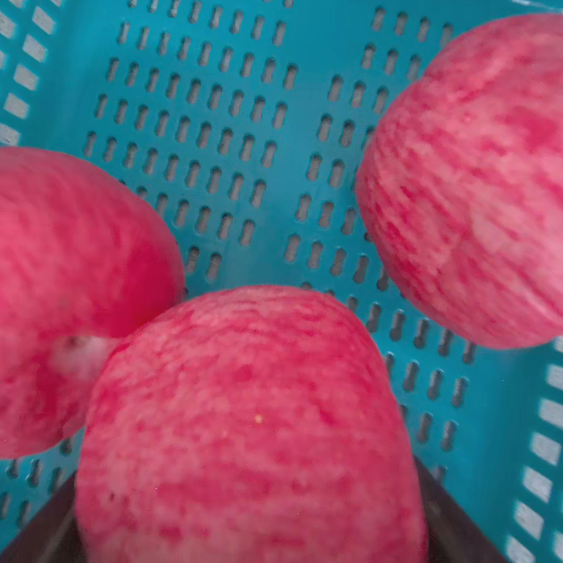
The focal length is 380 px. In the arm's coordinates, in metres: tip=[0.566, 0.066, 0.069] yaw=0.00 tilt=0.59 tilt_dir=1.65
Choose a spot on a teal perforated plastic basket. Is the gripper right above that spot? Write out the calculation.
Teal perforated plastic basket: at (190, 32)
Going straight down, the gripper lands at: (258, 451)
Error right in the picture ≈ -0.029 m
Error up in the picture ≈ 0.133 m
Picture right, in the arm's axes = (cos(yaw), sin(yaw)) = (cos(0.00), sin(0.00)) = (1.000, 0.000)
Picture up, in the arm's axes = (-sin(yaw), cos(yaw)) = (0.000, 1.000)
Move = error right × picture right + error up × picture up = -0.029 × (1.000, 0.000) + 0.133 × (0.000, 1.000) = (-0.029, 0.133) m
Goal = tip + move = (0.566, 0.066) + (-0.029, 0.133) = (0.537, 0.199) m
Length of the move = √((-0.029)² + 0.133²) = 0.136 m
Lined up (within 0.02 m)? 0.136 ≥ 0.02, so no
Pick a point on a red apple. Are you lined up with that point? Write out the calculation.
Red apple: at (558, 169)
Going straight down, the gripper lands at: (258, 451)
Error right in the picture ≈ 0.057 m
Error up in the picture ≈ 0.059 m
Picture right, in the arm's axes = (cos(yaw), sin(yaw)) = (cos(0.00), sin(0.00)) = (1.000, 0.000)
Picture up, in the arm's axes = (-sin(yaw), cos(yaw)) = (0.000, 1.000)
Move = error right × picture right + error up × picture up = 0.057 × (1.000, 0.000) + 0.059 × (0.000, 1.000) = (0.057, 0.059) m
Goal = tip + move = (0.566, 0.066) + (0.057, 0.059) = (0.623, 0.125) m
Length of the move = √(0.057² + 0.059²) = 0.082 m
Lined up (within 0.02 m)? 0.082 ≥ 0.02, so no
